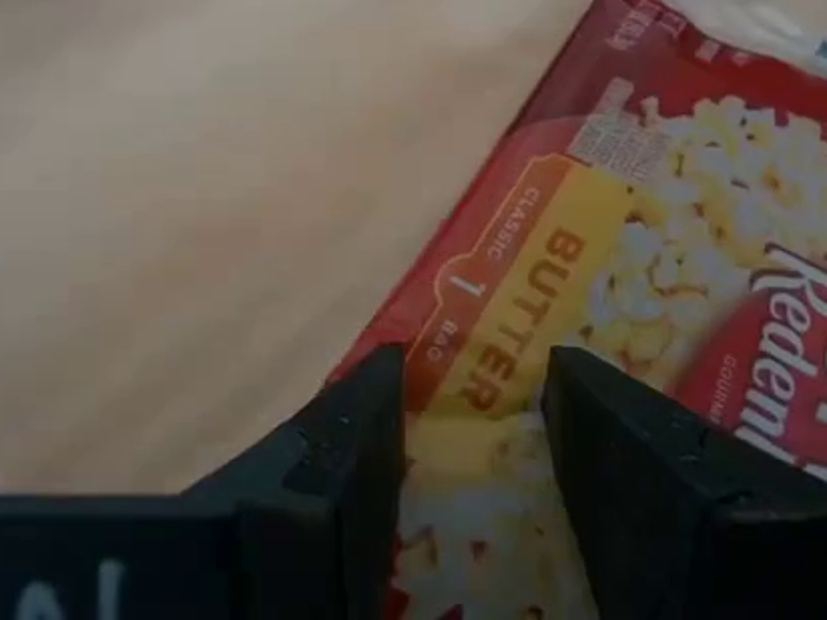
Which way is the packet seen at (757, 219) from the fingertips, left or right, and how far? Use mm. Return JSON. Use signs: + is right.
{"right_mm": 45}

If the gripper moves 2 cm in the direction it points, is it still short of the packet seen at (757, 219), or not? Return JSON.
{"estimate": false}

